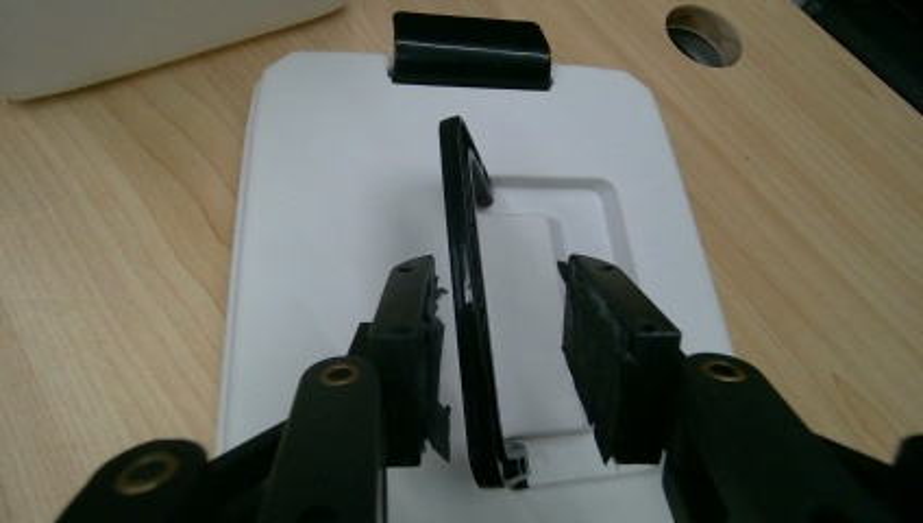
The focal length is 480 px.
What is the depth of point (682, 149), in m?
0.243
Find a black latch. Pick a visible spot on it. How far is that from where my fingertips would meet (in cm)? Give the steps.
Where the fingertips would meet: at (498, 288), depth ≈ 11.2 cm
Black latch: at (469, 49), depth ≈ 19.5 cm
Forward = object depth - fingertip depth = 19.5 - 11.2 = 8.3 cm
Right of the fingertips ≈ -0.5 cm
Down from the fingertips ≈ -9.4 cm
Distance = √(forward² + right² + down²) = √(8.3² + (-0.5)² + (-9.4)²) = 12.5 cm
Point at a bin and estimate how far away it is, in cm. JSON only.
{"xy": [133, 35], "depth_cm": 19.0}
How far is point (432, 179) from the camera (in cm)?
18.1
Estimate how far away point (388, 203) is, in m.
0.174
